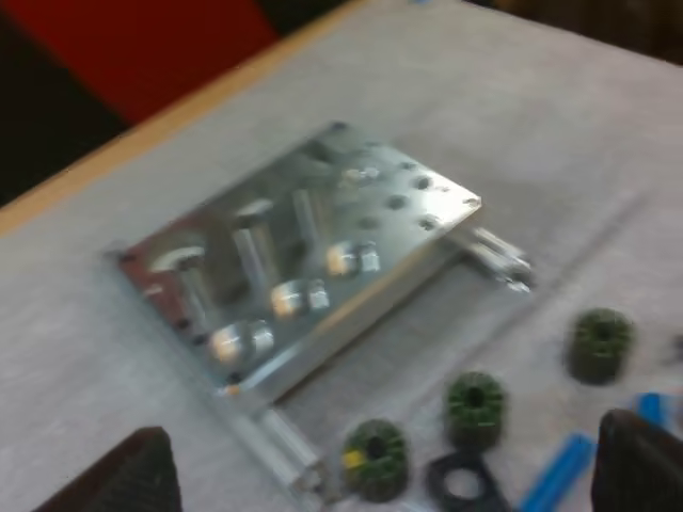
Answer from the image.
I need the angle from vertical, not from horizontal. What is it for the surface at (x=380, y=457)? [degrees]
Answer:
90
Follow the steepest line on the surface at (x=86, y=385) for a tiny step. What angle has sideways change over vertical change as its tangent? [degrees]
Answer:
90
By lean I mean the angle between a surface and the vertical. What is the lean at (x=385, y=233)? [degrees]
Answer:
89
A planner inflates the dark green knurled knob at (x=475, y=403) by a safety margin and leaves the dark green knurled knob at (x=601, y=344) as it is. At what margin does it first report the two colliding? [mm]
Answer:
57
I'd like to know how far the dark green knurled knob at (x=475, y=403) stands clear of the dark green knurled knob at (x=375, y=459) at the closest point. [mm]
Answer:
31
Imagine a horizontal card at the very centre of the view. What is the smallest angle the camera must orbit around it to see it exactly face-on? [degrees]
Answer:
44
